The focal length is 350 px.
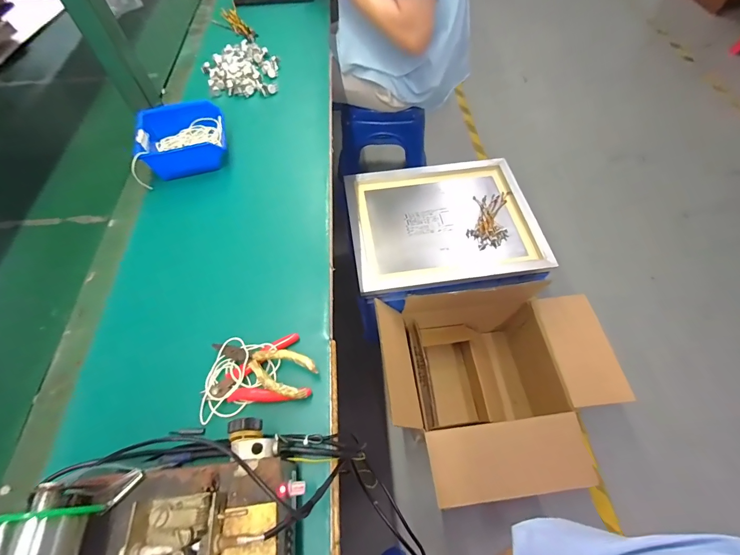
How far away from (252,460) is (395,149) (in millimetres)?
1623

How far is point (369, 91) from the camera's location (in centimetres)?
103.4

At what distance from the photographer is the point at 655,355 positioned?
128.4 centimetres

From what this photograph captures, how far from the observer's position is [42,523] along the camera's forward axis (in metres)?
0.246

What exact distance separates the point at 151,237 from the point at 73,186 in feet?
0.803

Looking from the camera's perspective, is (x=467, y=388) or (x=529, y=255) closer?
(x=529, y=255)

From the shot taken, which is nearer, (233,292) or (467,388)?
(233,292)

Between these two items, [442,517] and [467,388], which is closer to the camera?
[442,517]

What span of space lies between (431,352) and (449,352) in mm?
61

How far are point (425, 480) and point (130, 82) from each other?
110.5cm

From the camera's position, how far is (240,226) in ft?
2.023

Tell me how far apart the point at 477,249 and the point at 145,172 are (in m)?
0.777

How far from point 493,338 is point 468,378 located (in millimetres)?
161

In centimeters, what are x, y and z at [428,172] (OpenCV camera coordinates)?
(19.0, -34.1, 113.5)

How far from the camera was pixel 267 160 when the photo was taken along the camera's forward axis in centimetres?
64.6

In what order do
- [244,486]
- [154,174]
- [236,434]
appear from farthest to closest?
[154,174] → [236,434] → [244,486]

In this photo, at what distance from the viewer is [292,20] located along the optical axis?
2.761ft

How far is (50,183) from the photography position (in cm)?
60.6

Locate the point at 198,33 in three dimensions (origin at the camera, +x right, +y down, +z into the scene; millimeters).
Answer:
(-425, -603, 861)

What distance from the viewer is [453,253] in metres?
0.959

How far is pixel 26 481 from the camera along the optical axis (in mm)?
370

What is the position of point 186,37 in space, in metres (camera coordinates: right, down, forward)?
(-0.453, -0.590, 0.858)

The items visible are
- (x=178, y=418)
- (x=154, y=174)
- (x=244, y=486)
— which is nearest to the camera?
(x=244, y=486)
